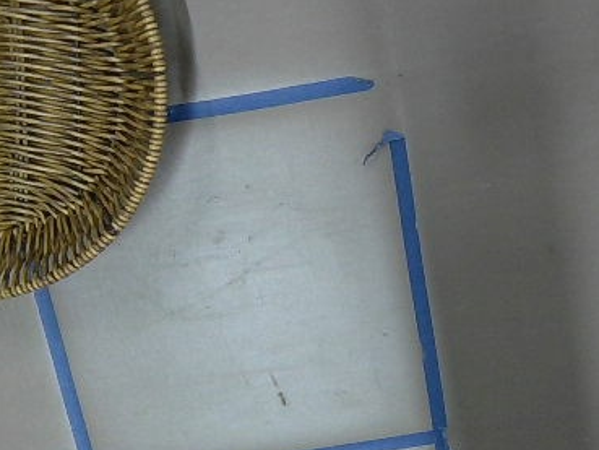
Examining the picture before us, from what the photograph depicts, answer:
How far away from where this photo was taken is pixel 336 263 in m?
0.47

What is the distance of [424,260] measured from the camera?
464 millimetres

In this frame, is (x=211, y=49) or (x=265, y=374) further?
(x=265, y=374)

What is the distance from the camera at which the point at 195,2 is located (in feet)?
1.47

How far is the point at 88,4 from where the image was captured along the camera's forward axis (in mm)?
449

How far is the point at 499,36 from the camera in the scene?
1.433 ft

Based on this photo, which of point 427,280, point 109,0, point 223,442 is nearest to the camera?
point 109,0

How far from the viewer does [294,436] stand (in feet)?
1.62

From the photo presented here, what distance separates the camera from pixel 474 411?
48.0 cm

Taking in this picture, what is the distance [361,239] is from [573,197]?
13.4cm

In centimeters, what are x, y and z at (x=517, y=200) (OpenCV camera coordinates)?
(13.3, -1.5, 45.3)

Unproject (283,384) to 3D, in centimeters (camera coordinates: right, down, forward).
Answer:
(-1.0, 10.3, 48.7)

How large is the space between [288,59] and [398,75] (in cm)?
6.5

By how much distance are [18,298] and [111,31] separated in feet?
0.57

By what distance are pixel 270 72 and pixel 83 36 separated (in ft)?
0.35

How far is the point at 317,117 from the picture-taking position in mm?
455

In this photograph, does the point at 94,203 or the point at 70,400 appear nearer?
the point at 94,203

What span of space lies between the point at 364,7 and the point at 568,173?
157mm

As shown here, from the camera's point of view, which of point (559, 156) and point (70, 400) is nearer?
point (559, 156)

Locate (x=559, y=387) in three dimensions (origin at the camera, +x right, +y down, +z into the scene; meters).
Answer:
(0.169, 0.106, 0.472)

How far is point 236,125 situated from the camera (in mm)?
460

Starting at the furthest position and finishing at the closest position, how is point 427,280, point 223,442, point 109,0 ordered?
point 223,442 > point 427,280 > point 109,0

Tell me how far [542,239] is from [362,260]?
4.46 inches
